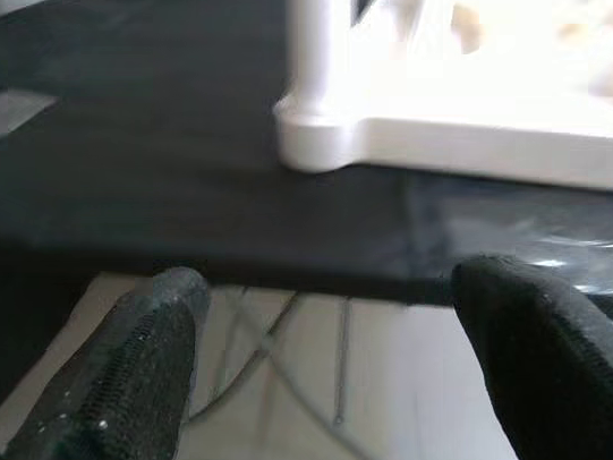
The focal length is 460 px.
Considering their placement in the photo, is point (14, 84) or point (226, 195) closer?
point (226, 195)

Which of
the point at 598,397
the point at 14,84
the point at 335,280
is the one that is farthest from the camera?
the point at 14,84

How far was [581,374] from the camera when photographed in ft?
0.209

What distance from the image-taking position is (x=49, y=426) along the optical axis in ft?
0.184

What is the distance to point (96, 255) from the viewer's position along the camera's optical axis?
25.1 cm

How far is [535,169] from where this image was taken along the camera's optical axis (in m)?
0.273

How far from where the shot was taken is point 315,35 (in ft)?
0.791

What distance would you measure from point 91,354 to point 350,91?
235mm

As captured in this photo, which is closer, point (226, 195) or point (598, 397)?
point (598, 397)

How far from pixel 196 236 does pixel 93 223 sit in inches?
2.45

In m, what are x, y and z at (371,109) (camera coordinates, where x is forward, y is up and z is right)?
(0.270, 0.071, 0.038)

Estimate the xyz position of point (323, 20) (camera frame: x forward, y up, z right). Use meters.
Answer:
(0.237, 0.108, 0.009)

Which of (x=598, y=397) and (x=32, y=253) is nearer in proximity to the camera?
(x=598, y=397)

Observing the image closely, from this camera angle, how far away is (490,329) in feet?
0.281

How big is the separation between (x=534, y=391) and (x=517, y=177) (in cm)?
23.3

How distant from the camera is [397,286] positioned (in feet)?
0.757

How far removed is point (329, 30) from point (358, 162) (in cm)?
8.3

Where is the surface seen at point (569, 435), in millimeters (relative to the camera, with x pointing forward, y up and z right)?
(66, -29, 37)

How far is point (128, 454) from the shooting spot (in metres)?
0.060

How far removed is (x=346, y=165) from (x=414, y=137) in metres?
0.046

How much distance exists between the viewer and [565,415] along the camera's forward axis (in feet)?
0.216

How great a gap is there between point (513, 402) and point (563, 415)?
12mm

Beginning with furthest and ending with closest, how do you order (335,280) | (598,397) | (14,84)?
(14,84) → (335,280) → (598,397)
